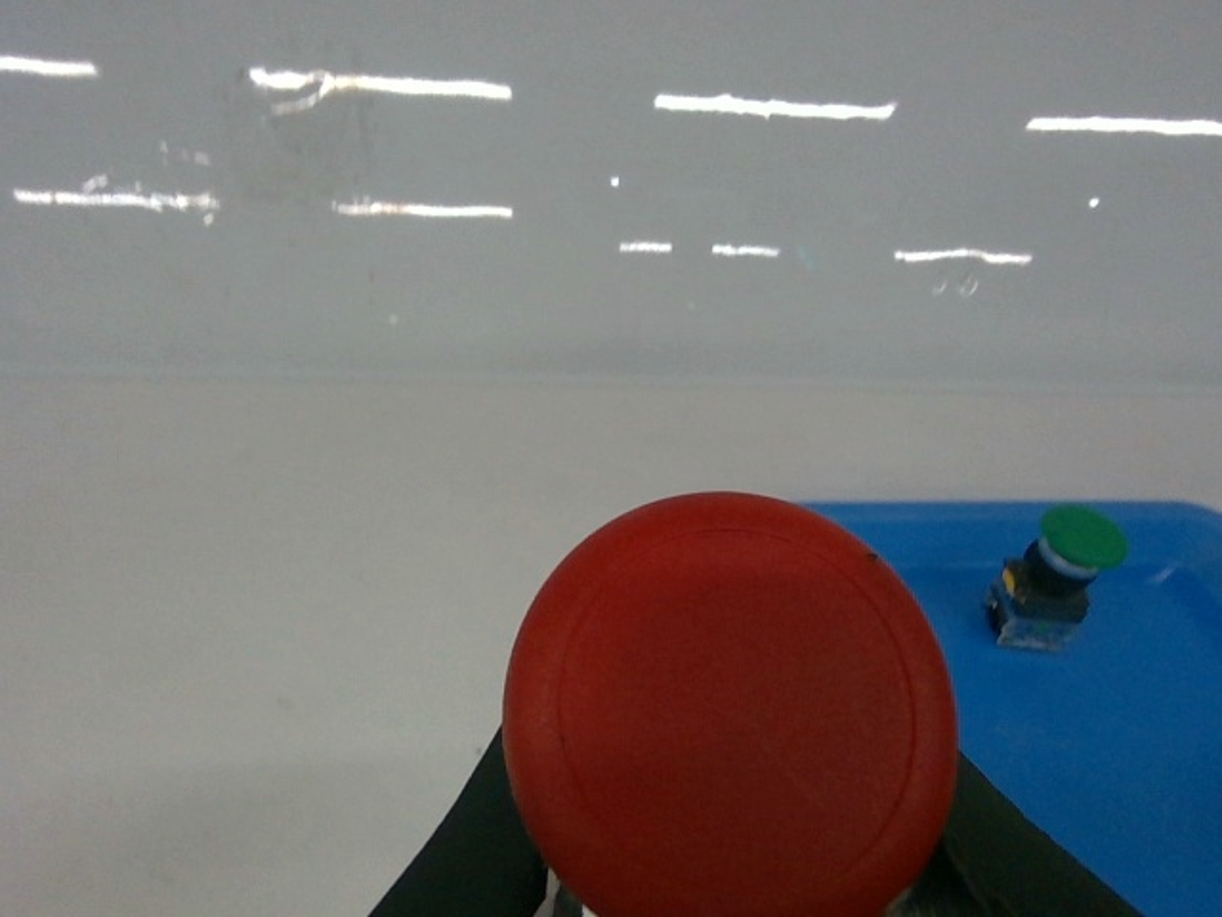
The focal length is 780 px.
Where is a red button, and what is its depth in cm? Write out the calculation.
Pixel: (732, 744)
Edges: (505, 704), (951, 704)
Size in the image = 951 - 505 = 446 px
Real size ≈ 3.7 cm
Depth = focal length × real size / size in the image = 780 × 3.7 / 446 = 6.5 cm
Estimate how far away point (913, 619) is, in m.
0.067
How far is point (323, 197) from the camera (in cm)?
50.0
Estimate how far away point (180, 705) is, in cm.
35.1
